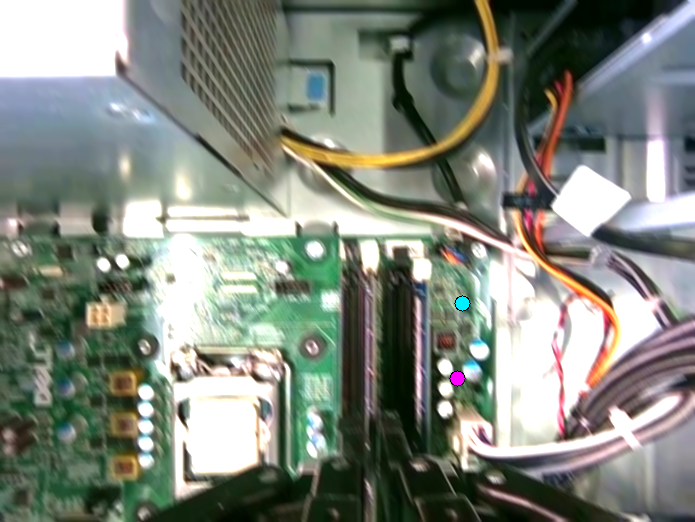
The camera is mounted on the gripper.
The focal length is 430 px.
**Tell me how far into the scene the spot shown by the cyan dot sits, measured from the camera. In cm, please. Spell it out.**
nineteen centimetres

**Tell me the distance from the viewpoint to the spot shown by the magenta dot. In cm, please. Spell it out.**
eighteen centimetres

